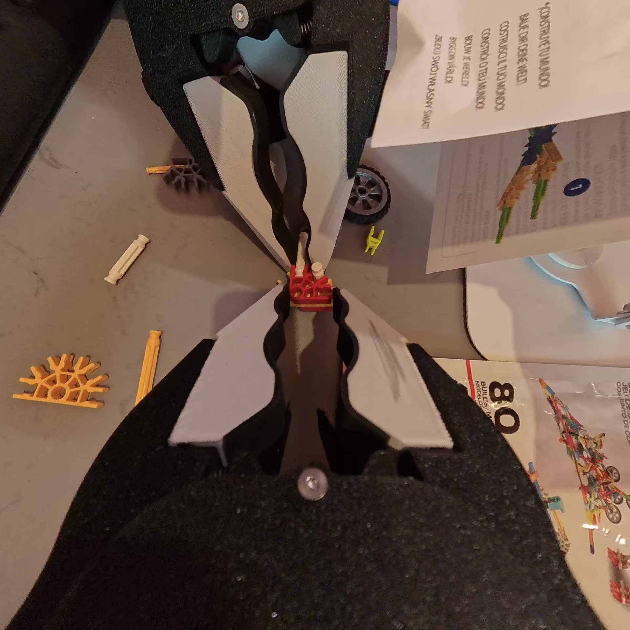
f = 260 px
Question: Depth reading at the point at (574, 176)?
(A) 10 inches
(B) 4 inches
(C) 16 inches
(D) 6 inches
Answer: B

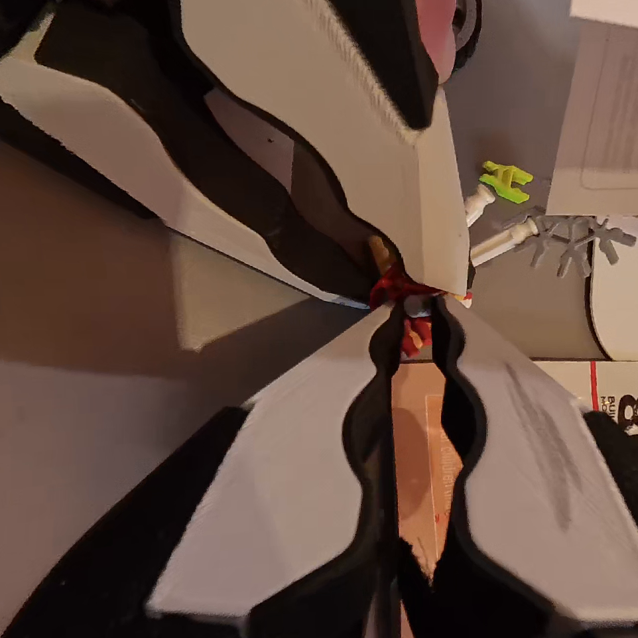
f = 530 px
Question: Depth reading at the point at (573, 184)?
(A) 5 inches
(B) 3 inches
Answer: A

